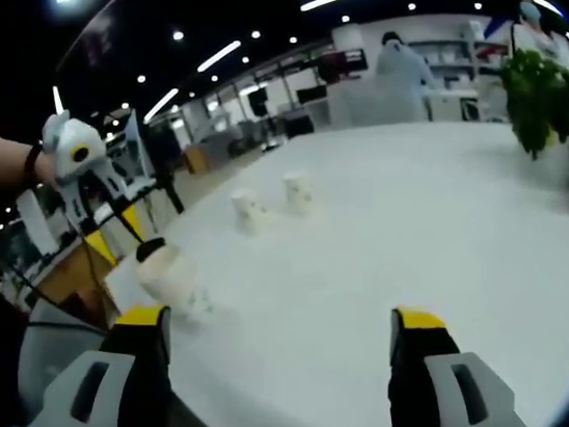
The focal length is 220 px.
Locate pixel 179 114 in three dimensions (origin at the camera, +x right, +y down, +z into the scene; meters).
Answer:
(-2.739, -2.592, 4.891)

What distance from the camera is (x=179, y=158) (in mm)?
5331

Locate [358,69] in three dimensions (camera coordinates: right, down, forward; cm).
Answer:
(102.2, -195.2, 240.7)

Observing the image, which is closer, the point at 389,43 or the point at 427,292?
the point at 427,292

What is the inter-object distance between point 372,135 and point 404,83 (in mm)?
416

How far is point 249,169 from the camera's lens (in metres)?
0.91

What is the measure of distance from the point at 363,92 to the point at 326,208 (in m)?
0.89

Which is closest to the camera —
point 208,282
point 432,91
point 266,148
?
point 208,282

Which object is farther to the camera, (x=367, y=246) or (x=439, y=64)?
(x=439, y=64)

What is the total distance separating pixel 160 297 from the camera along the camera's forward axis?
8.26 inches

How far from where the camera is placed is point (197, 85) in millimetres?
4672

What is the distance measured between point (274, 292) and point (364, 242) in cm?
15.0

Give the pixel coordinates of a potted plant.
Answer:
[550, 101]

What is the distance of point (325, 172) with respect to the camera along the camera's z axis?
0.61 metres

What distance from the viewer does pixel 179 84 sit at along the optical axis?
4.32 meters

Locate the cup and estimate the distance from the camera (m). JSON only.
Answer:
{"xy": [169, 275], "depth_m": 0.208}

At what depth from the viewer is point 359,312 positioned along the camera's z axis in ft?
0.71

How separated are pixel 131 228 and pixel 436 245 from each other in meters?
0.39

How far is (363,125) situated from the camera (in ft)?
3.46
